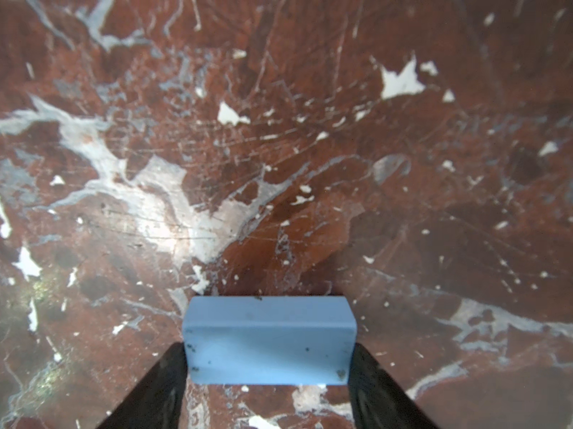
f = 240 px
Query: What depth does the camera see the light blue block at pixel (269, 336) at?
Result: Somewhere near 8 cm.
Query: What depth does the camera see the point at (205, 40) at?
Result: Somewhere near 6 cm.
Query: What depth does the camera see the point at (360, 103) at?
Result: Somewhere near 7 cm.
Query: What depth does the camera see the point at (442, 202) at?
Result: Somewhere near 9 cm.
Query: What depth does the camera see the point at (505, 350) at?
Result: Somewhere near 12 cm.
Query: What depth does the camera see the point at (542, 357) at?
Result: Somewhere near 12 cm.
